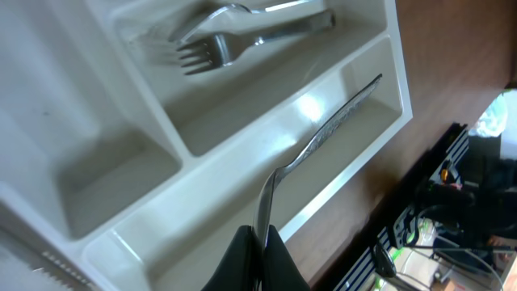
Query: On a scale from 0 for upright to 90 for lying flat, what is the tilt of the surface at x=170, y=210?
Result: Approx. 89 deg.
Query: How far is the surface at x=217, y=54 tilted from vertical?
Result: Approx. 87 deg.
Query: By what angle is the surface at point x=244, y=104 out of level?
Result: Approx. 76 deg.
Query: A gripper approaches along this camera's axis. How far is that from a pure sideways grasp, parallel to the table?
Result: Approx. 55 deg.
